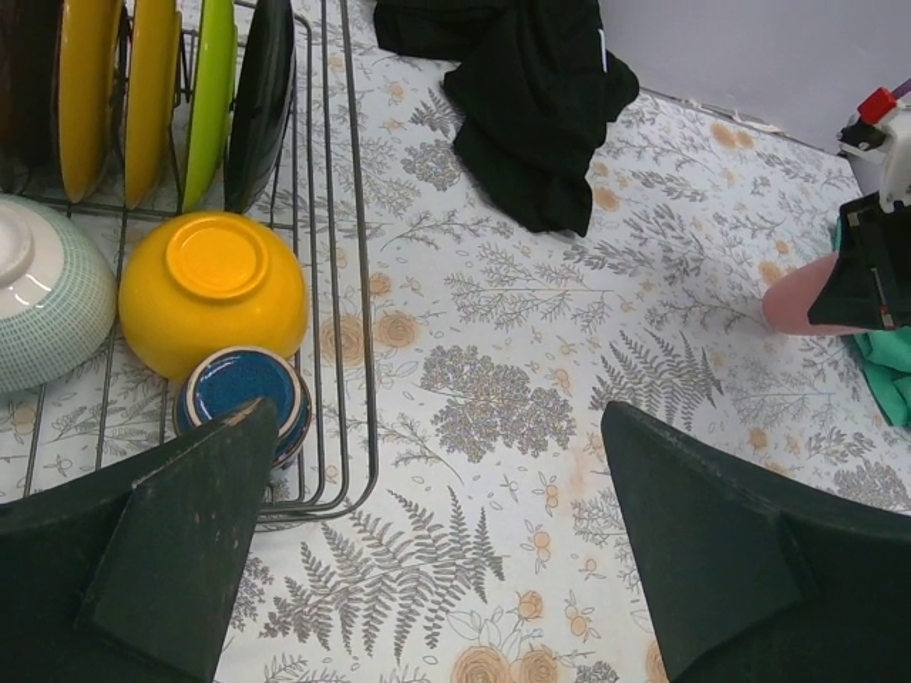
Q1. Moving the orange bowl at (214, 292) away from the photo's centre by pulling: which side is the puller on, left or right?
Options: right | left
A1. left

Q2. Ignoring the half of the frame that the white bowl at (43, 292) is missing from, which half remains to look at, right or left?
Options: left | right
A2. left

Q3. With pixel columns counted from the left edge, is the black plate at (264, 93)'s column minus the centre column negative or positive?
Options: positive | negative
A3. negative

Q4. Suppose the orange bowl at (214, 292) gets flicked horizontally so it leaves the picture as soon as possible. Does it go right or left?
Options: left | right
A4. left

